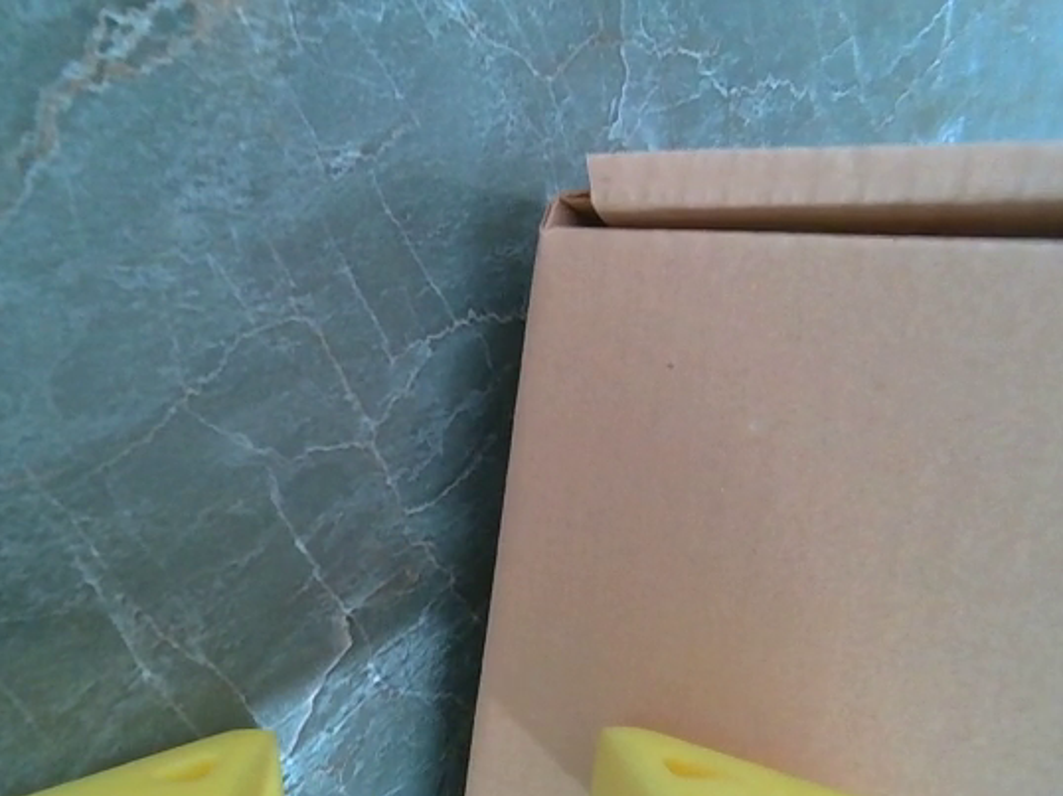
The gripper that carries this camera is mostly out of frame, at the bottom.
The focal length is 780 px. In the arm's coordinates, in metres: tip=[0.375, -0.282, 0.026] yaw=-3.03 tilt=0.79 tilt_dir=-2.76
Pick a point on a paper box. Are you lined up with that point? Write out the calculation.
Paper box: pixel (791, 496)
Where the gripper would land if it went straight down: (361, 717)
Gap right in the image ≈ 0.026 m
Gap up in the image ≈ 0.033 m
Image right, in the arm's axes = (cos(yaw), sin(yaw)) = (cos(-3.03), sin(-3.03)) = (-0.994, -0.111)
Image up, in the arm's axes = (-sin(yaw), cos(yaw)) = (0.111, -0.994)
Move = gap right * image right + gap up * image up = 0.026 * (-0.994, -0.111) + 0.033 * (0.111, -0.994) = (-0.022, -0.036) m
New position = tip + move = (0.375, -0.282) + (-0.022, -0.036) = (0.353, -0.318) m
Length of the move = sqrt((-0.022)^2 + (-0.036)^2) = 0.042 m
Lined up (within 0.02 m)? 0.042 >= 0.02, so no
